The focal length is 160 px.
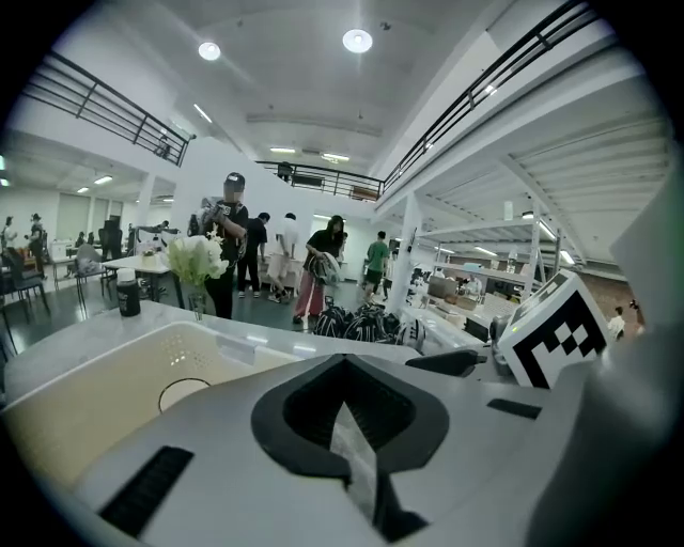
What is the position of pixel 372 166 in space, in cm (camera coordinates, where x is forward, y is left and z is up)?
(642.3, -141.0, 504.7)

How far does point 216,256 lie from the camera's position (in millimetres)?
306

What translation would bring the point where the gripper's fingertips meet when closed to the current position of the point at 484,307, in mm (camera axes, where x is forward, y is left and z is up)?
(1014, -1237, -208)

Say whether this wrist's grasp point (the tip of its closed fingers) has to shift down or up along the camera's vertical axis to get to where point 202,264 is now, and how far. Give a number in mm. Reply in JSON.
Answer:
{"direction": "up", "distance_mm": 80}

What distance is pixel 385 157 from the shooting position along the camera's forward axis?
501.2 centimetres

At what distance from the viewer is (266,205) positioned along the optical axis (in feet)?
10.242

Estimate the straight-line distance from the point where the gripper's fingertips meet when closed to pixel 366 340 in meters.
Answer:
1.609

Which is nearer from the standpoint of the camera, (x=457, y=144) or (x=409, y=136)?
(x=457, y=144)

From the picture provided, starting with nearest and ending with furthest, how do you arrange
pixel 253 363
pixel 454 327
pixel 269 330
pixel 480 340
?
pixel 253 363 < pixel 269 330 < pixel 480 340 < pixel 454 327

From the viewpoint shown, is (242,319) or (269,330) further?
(242,319)

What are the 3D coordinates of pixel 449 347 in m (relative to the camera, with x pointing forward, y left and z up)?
(1.432, -1.131, -0.741)

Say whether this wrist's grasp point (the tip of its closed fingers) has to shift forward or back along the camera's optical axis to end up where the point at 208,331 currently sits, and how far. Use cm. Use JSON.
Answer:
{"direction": "forward", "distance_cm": 10.0}

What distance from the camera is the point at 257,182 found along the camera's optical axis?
9.922ft

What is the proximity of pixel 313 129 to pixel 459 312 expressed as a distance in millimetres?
7272

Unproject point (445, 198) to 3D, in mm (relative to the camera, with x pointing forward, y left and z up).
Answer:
(2799, -2132, 1628)

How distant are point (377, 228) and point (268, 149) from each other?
637.3 centimetres

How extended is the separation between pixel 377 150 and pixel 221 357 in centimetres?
778.6

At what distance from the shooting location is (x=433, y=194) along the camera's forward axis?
9.245 ft

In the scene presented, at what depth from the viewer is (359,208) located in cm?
471.4

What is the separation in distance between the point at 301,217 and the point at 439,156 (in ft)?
9.071

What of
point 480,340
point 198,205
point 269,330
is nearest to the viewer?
point 269,330

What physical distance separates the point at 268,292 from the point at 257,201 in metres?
1.971

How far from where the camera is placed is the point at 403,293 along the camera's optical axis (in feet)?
8.771

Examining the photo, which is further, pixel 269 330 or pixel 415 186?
pixel 415 186

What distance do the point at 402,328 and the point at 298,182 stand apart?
17.078ft

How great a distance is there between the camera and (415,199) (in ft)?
8.248

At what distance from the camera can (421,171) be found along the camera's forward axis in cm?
218.7
